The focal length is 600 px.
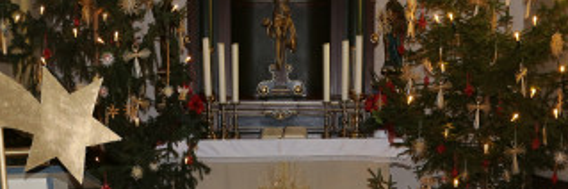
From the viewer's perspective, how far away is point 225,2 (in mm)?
6439

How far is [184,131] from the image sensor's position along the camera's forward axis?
5267 mm

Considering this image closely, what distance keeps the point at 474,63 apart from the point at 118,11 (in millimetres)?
3022

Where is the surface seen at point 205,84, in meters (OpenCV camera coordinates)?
(-0.80, -0.10, 6.05)

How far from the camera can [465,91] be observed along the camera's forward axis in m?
5.07

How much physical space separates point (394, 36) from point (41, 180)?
4.46m

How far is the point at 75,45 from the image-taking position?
5.07 metres

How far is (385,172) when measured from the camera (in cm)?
549

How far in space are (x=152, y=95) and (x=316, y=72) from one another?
187cm

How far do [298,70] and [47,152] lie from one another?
5250 millimetres

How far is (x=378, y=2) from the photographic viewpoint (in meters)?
6.77

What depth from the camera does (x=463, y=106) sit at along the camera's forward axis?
5.19 m

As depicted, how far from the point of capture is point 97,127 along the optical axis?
5.76 feet

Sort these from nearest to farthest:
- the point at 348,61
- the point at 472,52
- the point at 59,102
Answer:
the point at 59,102
the point at 472,52
the point at 348,61

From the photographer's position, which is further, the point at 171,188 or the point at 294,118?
the point at 294,118

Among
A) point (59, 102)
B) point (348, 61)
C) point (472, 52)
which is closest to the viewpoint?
point (59, 102)

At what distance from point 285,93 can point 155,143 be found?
6.28ft

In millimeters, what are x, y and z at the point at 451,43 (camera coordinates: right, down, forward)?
(1411, -430, 5169)

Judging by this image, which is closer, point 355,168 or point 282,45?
point 355,168

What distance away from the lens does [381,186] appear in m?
5.31

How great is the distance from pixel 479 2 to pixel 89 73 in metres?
3.36

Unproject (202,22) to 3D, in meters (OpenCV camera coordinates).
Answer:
(-0.88, -0.77, 6.36)
